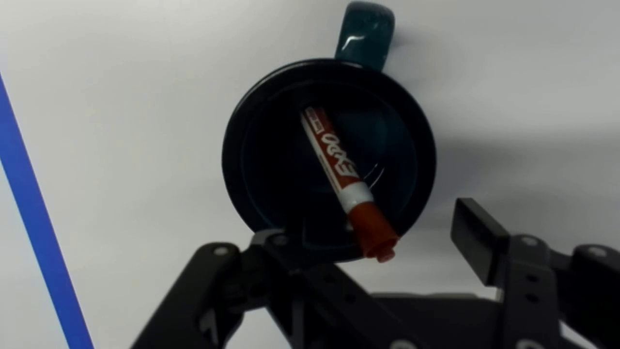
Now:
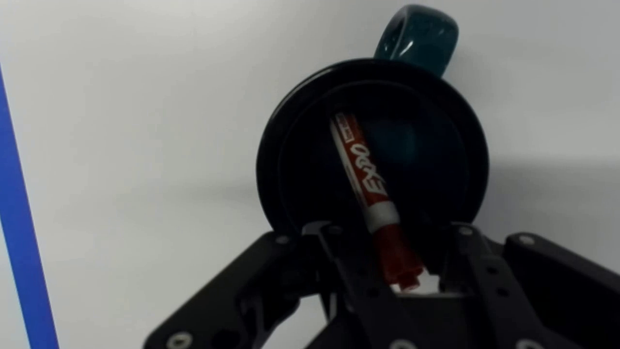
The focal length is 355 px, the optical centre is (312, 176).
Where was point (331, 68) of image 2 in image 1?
[276, 72]
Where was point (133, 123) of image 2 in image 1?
[129, 138]
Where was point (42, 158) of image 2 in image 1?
[55, 178]
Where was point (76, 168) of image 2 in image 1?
[85, 183]
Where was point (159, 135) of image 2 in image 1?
[153, 147]
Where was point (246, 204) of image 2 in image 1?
hidden
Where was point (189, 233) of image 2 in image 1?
[191, 232]
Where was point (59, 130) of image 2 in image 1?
[66, 151]
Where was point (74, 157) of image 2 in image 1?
[82, 174]
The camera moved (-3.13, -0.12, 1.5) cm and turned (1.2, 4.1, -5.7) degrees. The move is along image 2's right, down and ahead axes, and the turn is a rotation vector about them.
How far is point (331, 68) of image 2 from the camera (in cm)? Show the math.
Match in image 1: (276, 72)
Lens distortion: small
Corrected for the turn = (276, 72) rotated by (-1.2, -4.1, 5.7) degrees = (261, 75)
Shift in x = 261 − 331 = -70 px
Pixels from centre = 261 − 312 = -51 px
Depth = (focal length × move right − pixels from centre × move ahead) ÷ shift = (355 × (-3.13) − (-51) × 1.5) ÷ (-70) = (-1111.15 − (-76.5)) ÷ (-70) = -1034.65 ÷ (-70) = 14.8 cm
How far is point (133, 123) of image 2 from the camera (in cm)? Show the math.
Match in image 1: (129, 138)
Lens distortion: small
Corrected for the turn = (129, 138) rotated by (-1.2, -4.1, 5.7) degrees = (101, 124)
Shift in x = 101 − 133 = -32 px
Pixels from centre = 101 − 312 = -211 px
Depth = (focal length × move right − pixels from centre × move ahead) ÷ shift = (355 × (-3.13) − (-211) × 1.5) ÷ (-32) = (-1111.15 − (-316.5)) ÷ (-32) = -794.65 ÷ (-32) = 24.8 cm
